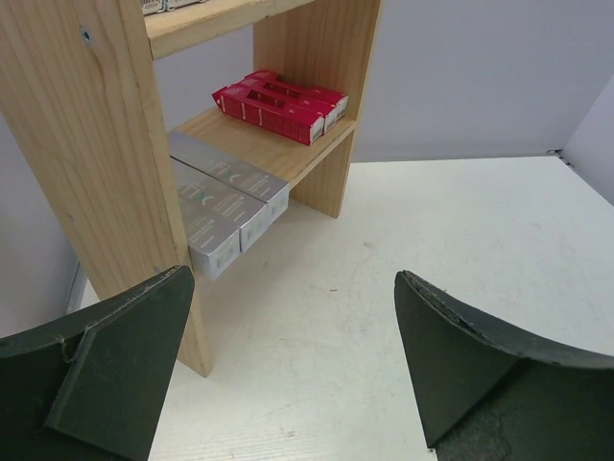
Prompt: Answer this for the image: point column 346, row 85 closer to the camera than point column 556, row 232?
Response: yes

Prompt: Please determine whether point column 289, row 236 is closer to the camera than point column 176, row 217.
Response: no

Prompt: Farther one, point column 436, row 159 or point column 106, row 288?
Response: In terms of distance to the camera, between point column 436, row 159 and point column 106, row 288 the larger belongs to point column 436, row 159.

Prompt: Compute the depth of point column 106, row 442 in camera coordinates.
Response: Point column 106, row 442 has a depth from the camera of 8.9 centimeters.

